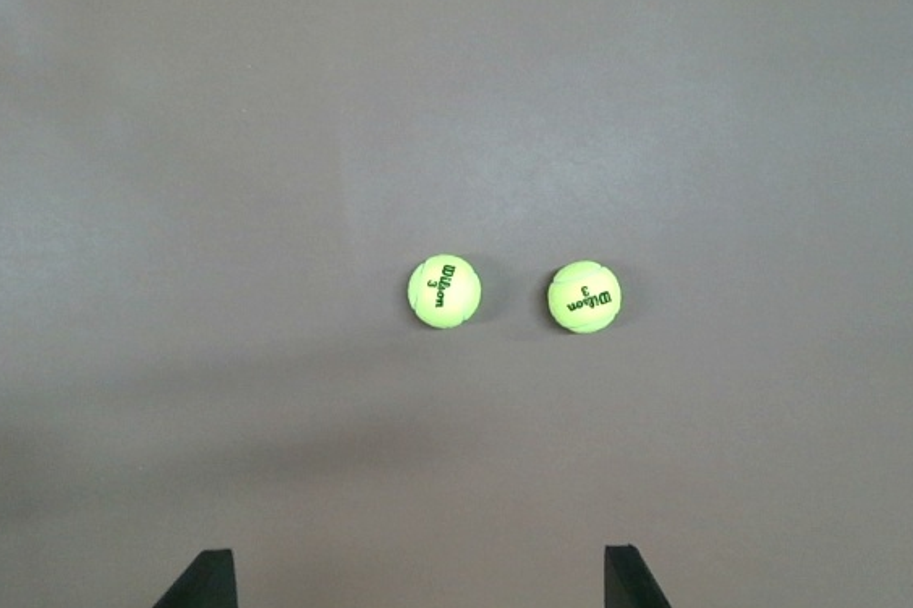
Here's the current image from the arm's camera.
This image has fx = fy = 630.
Measured across, the tennis ball at pixel (x=445, y=283) comes to 66 mm.
Along the camera's viewing axis, the tennis ball at pixel (x=445, y=283) is 567 mm out.
